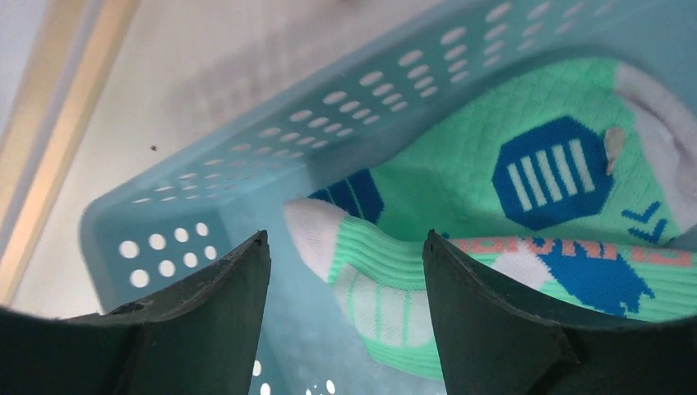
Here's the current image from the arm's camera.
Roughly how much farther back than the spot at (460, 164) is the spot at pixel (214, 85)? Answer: Close to 5.7 centimeters.
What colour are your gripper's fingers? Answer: Your gripper's fingers are black.
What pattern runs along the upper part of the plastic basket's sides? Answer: The sides have rows of small oval holes.
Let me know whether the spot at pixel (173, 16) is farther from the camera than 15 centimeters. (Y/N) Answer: Y
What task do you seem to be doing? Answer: Picking fabric from a basket
